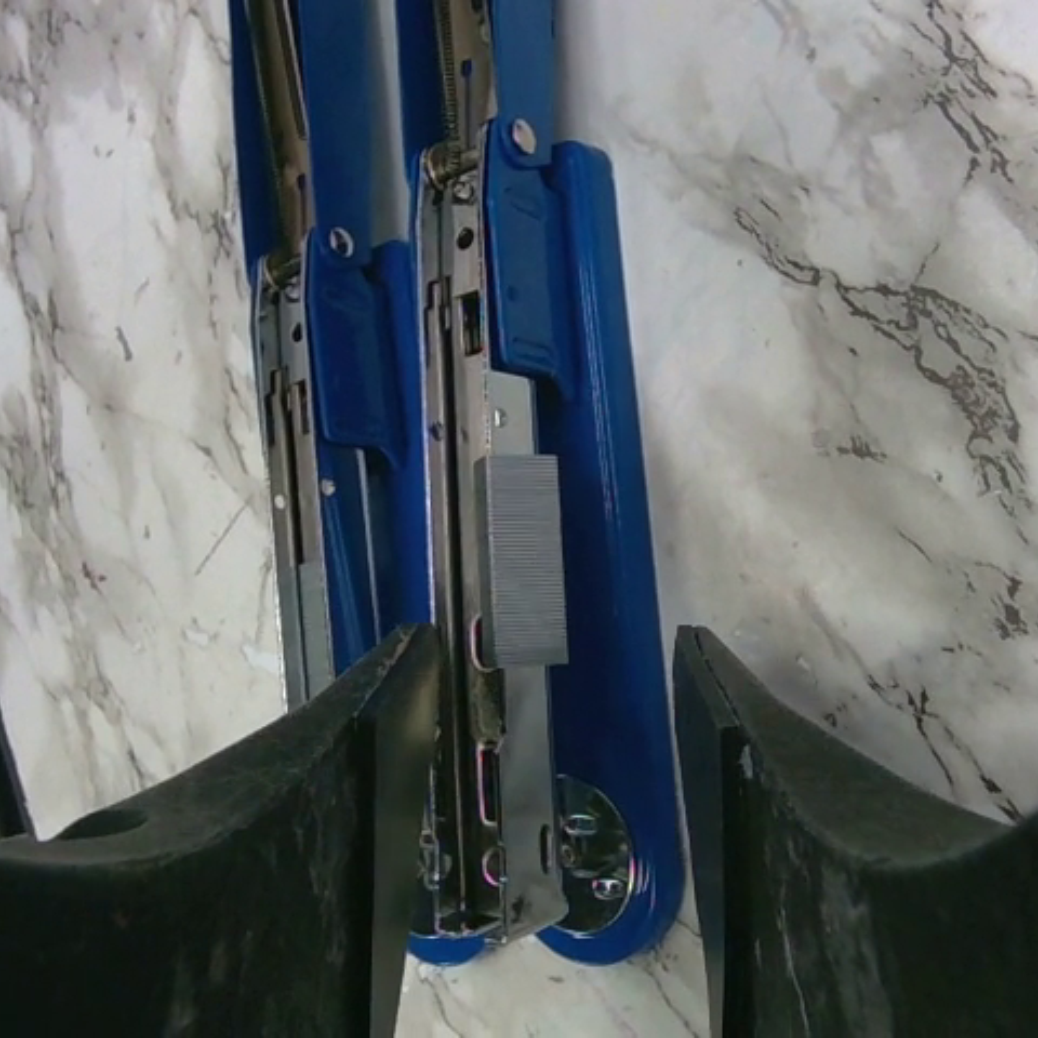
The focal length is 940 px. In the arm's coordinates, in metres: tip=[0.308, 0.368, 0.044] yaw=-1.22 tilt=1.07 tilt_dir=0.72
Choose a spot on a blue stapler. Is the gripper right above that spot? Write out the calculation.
Blue stapler: pixel (431, 232)
Where the gripper would land: (619, 639)
Gap right in the picture ≈ -0.028 m
Gap up in the picture ≈ 0.074 m
Picture right, in the arm's axes = (cos(yaw), sin(yaw)) = (cos(-1.22), sin(-1.22)) = (0.344, -0.939)
Picture up, in the arm's axes = (-sin(yaw), cos(yaw)) = (0.939, 0.344)
Move = gap right · picture right + gap up · picture up = -0.028 · (0.344, -0.939) + 0.074 · (0.939, 0.344) = (0.060, 0.052) m
New position = tip + move = (0.308, 0.368) + (0.060, 0.052) = (0.368, 0.420) m
Distance to move = √(0.060² + 0.052²) = 0.079 m
Lined up (within 0.02 m)? 0.079 ≥ 0.02, so no
